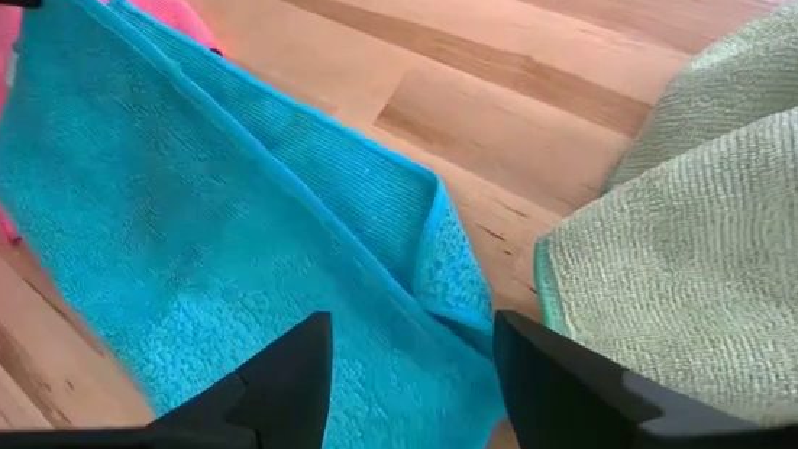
1. Is the part of the teal towel @ (217,217) lost if only the left half of the frame is kept?
[1] no [2] yes
[1]
2. Of the two sideways gaps around the pale green towel @ (681,270), is the gap to the left border the smaller one?
[1] yes [2] no
[2]
